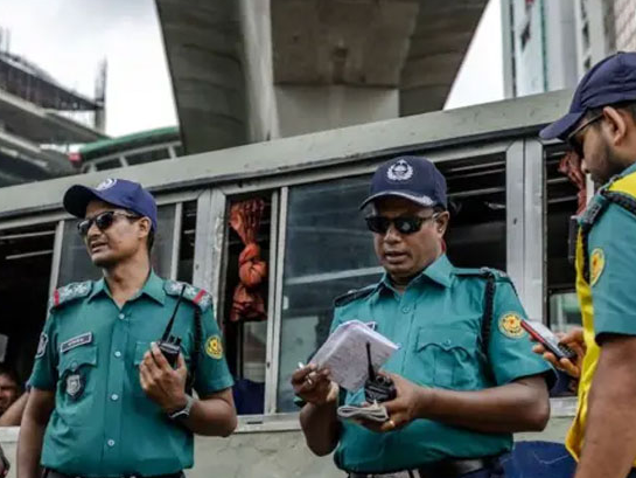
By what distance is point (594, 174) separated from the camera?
2522mm

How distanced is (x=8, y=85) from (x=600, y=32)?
122 feet

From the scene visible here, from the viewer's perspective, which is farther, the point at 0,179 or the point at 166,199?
the point at 0,179

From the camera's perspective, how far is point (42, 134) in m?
67.4

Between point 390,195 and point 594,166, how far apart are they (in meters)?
1.07

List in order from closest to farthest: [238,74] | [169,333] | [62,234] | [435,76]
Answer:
[169,333], [62,234], [238,74], [435,76]

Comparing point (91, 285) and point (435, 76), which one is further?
point (435, 76)

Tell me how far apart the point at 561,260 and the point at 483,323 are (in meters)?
4.05

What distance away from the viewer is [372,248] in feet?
18.3

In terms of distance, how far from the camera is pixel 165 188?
6227mm

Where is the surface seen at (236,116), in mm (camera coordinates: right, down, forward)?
(-944, -1414, 12310)

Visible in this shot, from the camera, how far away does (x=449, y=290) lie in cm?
346

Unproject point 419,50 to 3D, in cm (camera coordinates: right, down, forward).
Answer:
(129, -239, 1369)

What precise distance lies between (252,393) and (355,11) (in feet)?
22.3

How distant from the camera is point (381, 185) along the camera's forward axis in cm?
353

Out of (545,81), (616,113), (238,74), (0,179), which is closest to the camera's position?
(616,113)

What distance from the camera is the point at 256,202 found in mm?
6051

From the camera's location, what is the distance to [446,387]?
328cm

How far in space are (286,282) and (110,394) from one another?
2143 mm

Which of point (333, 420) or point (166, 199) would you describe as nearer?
point (333, 420)

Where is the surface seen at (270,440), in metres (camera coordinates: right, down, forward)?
(-0.24, 1.02, 5.40)

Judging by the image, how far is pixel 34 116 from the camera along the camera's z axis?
65.7m

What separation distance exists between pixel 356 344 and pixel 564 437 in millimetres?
2064
